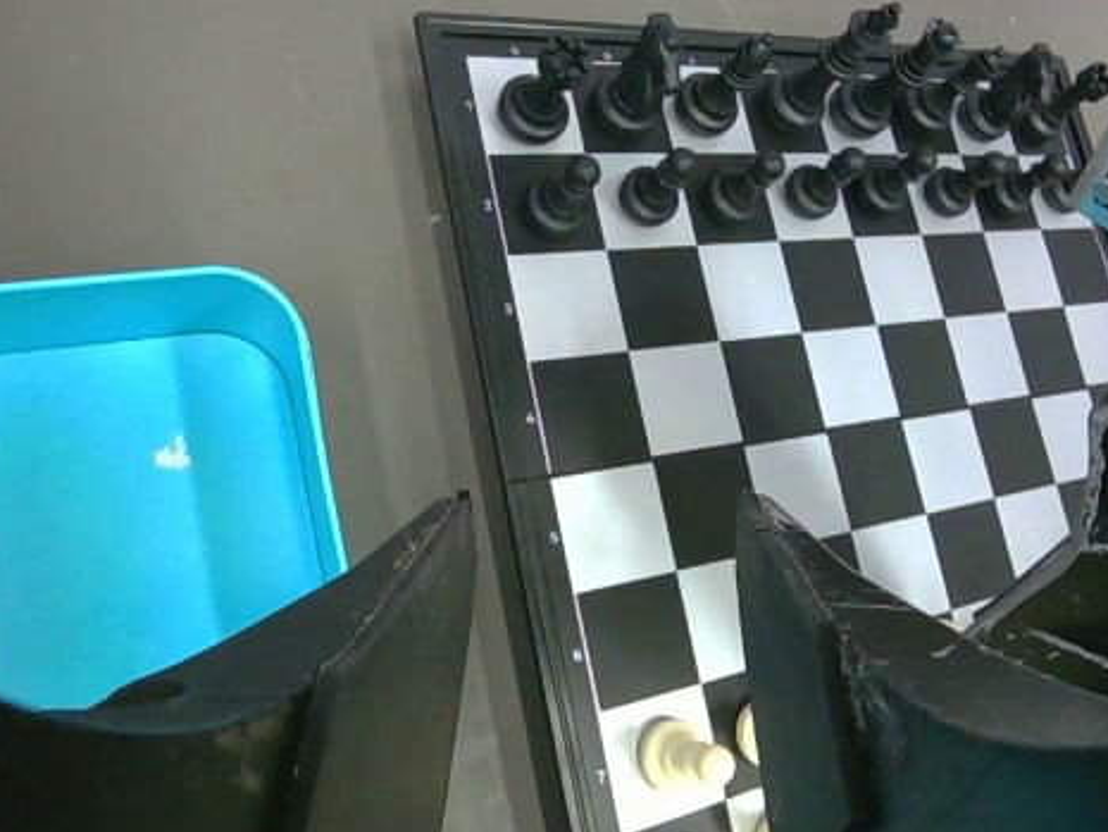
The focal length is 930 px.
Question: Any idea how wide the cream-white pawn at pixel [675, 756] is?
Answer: 18 millimetres.

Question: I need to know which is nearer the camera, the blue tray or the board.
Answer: The blue tray.

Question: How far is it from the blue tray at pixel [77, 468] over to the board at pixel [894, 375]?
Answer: 273 millimetres.

